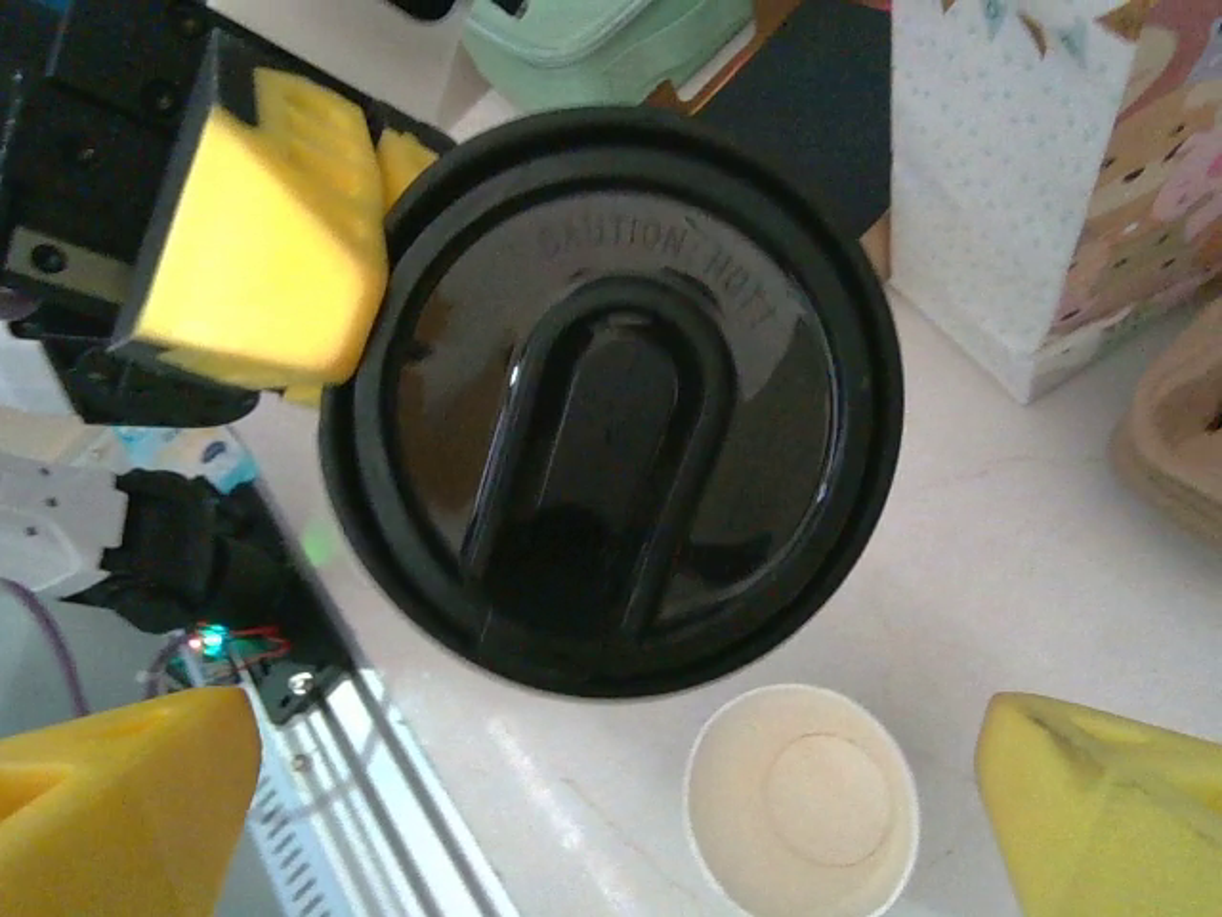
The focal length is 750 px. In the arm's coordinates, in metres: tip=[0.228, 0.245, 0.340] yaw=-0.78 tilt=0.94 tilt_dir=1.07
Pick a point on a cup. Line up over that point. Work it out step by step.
Cup: at (799, 788)
Spot straight below the gripper: (840, 780)
Offset right in the picture ≈ -0.021 m
Offset up in the picture ≈ -0.004 m
Picture right, in the arm's axes = (cos(yaw), sin(yaw)) = (cos(-0.78), sin(-0.78)) = (0.711, -0.703)
Picture up, in the arm's axes = (-sin(yaw), cos(yaw)) = (0.703, 0.711)
Move = offset right · picture right + offset up · picture up = -0.021 · (0.711, -0.703) + (-0.004) · (0.703, 0.711) = (-0.018, 0.012) m
Target = tip + move = (0.228, 0.245) + (-0.018, 0.012) = (0.210, 0.257) m
Distance to move = √((-0.018)² + 0.012²) = 0.022 m
Lined up before the move (within 0.02 m)? 0.022 ≥ 0.02, so no
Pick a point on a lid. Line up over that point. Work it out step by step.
Lid: at (613, 428)
Spot straight below the gripper: (840, 780)
Offset right in the picture ≈ 0.003 m
Offset up in the picture ≈ 0.035 m
Picture right, in the arm's axes = (cos(yaw), sin(yaw)) = (cos(-0.78), sin(-0.78)) = (0.711, -0.703)
Picture up, in the arm's axes = (-sin(yaw), cos(yaw)) = (0.703, 0.711)
Move = offset right · picture right + offset up · picture up = 0.003 · (0.711, -0.703) + 0.035 · (0.703, 0.711) = (0.027, 0.023) m
Target = tip + move = (0.228, 0.245) + (0.027, 0.023) = (0.255, 0.268) m
Distance to move = √(0.027² + 0.023²) = 0.035 m
Lined up before the move (within 0.02 m)? 0.035 ≥ 0.02, so no
